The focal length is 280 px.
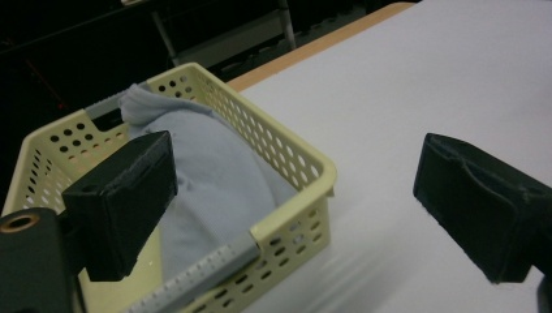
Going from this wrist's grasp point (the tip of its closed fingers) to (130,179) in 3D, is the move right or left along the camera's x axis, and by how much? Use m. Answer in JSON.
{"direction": "left", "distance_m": 0.047}

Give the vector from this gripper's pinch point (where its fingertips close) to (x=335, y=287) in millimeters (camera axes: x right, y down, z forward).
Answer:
(32, 91, 89)

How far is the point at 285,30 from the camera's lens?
73.66 inches

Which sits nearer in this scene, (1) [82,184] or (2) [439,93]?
(1) [82,184]

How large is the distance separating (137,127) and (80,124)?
98 millimetres

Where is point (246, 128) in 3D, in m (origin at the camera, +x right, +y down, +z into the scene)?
(-0.029, -0.028, 0.281)

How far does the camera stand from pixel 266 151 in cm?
26.5

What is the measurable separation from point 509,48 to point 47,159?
60.0cm

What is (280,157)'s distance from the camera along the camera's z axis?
239 millimetres

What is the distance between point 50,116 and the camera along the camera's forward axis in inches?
59.55

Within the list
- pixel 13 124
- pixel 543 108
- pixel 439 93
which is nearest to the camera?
pixel 543 108

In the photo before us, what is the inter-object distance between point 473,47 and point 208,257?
459 millimetres

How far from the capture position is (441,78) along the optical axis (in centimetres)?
36.3

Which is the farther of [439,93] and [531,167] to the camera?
[439,93]

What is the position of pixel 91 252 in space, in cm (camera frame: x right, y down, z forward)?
(-4.3, 2.2, 6.6)

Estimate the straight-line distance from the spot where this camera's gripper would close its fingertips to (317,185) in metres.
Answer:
0.057

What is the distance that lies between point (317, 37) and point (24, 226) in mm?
2490

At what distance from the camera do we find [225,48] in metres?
1.764

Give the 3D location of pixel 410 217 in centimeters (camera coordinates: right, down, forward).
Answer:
(10.9, 4.9, 22.8)

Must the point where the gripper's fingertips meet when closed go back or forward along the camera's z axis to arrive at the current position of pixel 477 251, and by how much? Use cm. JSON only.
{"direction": "back", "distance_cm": 4.0}

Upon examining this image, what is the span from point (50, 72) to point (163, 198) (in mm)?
1917

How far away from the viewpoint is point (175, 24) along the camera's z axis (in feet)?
5.051

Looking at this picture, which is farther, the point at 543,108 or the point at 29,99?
the point at 29,99

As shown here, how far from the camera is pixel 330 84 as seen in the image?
41.6 centimetres

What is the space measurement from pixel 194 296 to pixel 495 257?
13.3 centimetres

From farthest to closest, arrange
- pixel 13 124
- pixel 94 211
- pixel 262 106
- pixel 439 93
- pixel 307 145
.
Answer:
pixel 13 124
pixel 262 106
pixel 439 93
pixel 307 145
pixel 94 211

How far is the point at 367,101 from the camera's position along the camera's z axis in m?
0.363
